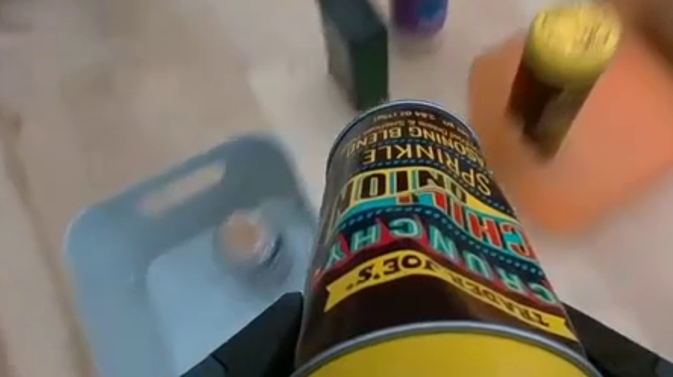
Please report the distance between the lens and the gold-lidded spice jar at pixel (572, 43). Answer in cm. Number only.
26.8
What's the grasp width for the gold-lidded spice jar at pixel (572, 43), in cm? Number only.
4.6
